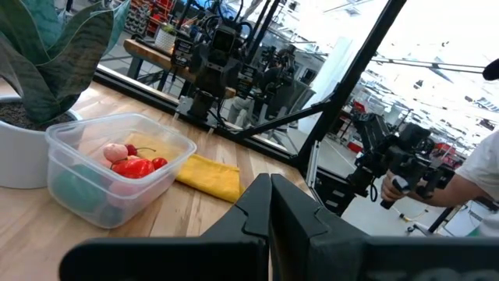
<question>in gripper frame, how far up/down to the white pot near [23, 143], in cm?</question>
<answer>The up/down move of the end effector in its own frame that lines it up with the white pot near [23, 143] is 3.5 cm down.</answer>
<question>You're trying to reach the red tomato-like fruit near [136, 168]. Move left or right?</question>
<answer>From what I can see, left.</answer>
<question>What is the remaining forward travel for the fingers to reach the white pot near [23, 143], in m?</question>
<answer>0.150 m in the pointing direction.</answer>
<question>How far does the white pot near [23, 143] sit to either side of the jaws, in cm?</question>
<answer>Something like 25.0 cm left.</answer>
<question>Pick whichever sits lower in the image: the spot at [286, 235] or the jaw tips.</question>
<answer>In the image, the spot at [286, 235] appears lower than the jaw tips.</answer>
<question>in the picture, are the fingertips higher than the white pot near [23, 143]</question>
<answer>No.</answer>
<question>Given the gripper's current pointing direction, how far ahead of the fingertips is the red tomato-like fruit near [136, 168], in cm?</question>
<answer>Roughly 20.1 cm.</answer>
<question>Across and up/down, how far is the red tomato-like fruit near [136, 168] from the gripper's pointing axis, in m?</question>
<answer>It's 0.161 m left and 0.088 m down in the gripper's frame.</answer>
